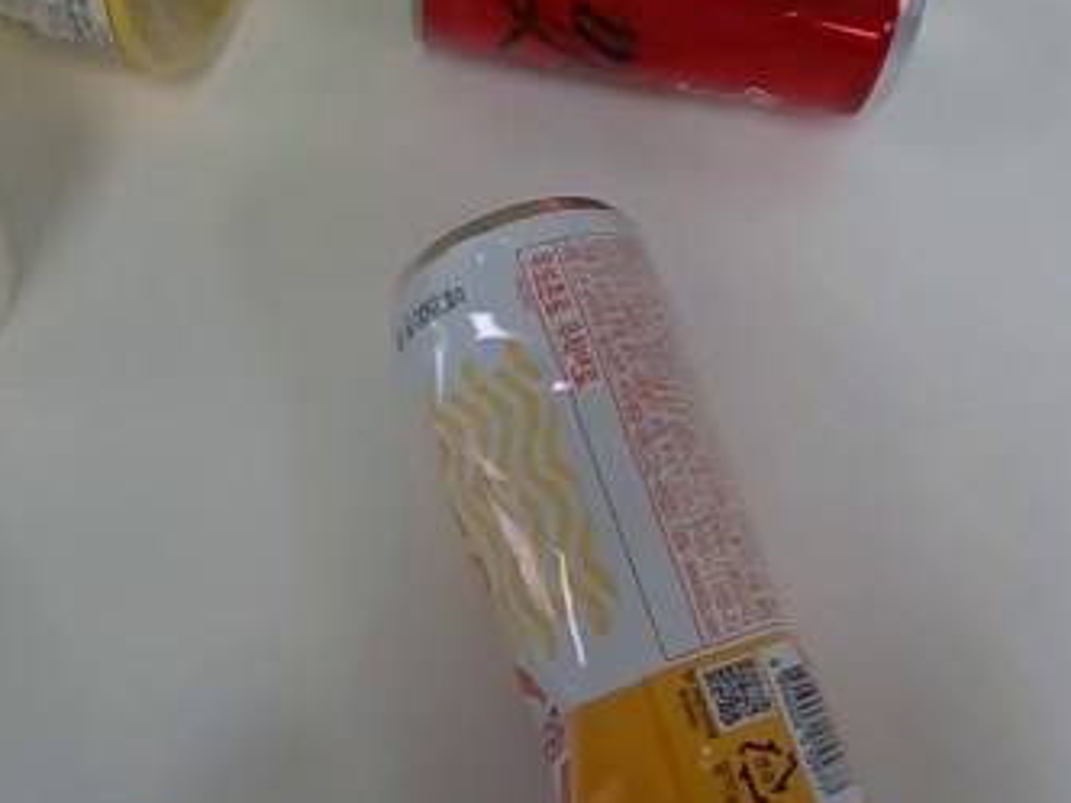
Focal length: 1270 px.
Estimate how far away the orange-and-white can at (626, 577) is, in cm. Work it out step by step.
Actual size ≈ 4.5 cm
Edge pixels: (505, 623), (749, 531)
Size in pixels = √((749 − 505)² + (623 − 531)²) = 261 px
Depth = focal length × actual size ÷ size in pixels = 1270 × 4.5 ÷ 261 = 21.9 cm
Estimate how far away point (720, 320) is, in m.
0.283
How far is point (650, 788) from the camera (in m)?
0.204
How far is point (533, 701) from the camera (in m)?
0.222
